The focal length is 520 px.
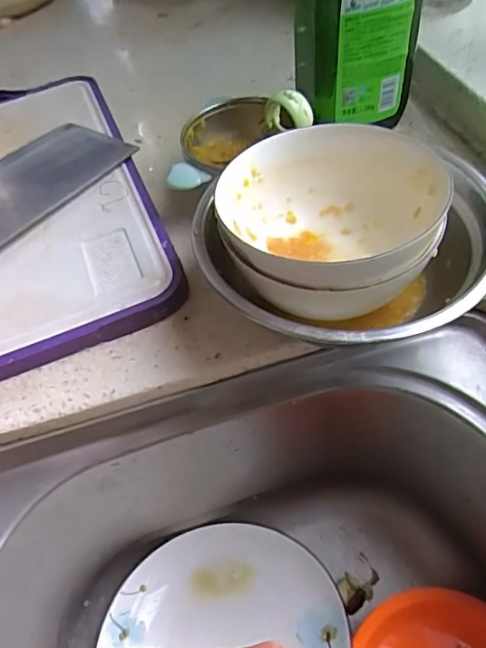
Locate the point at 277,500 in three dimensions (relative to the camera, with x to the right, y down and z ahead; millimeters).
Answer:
(32, 160, 471)

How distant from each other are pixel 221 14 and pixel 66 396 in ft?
1.984

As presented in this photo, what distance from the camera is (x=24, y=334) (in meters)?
0.366

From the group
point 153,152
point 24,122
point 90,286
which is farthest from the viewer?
point 24,122

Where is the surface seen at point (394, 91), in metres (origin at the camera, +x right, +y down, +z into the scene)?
(0.132, -0.202, 0.451)

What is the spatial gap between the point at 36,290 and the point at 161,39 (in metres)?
0.482

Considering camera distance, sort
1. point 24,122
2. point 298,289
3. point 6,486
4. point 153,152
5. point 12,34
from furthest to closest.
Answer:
point 12,34 > point 24,122 > point 153,152 > point 6,486 > point 298,289

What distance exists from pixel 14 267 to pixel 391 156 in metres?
0.297

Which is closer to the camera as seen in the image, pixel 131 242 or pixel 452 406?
pixel 452 406

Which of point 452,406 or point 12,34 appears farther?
point 12,34

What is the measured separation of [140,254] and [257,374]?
132 millimetres

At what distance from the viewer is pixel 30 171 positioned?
48.3 cm

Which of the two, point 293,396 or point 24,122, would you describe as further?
point 24,122

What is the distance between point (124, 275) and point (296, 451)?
19.5 centimetres

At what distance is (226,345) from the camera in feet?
1.173

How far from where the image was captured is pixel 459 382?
35.2cm

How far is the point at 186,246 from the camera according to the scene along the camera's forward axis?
0.418 m

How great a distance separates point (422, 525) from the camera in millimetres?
438

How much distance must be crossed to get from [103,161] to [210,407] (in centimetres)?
25.7

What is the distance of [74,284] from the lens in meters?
0.389

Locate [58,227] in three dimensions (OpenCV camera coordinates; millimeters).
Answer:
(-155, -81, 435)

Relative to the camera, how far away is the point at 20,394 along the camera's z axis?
0.353 metres

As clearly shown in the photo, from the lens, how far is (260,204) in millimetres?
368
